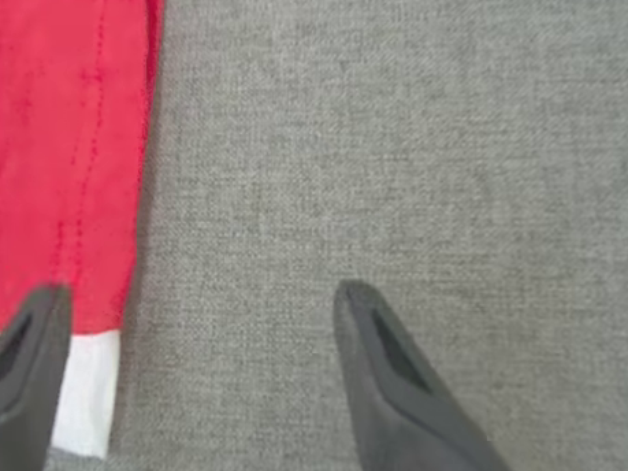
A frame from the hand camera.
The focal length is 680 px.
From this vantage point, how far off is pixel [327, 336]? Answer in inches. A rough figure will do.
5
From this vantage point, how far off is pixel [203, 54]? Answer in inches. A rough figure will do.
6
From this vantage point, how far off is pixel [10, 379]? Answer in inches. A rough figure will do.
3
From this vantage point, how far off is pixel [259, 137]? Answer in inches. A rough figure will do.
5
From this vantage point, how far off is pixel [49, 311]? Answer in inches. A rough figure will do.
4
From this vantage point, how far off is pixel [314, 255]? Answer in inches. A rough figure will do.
5
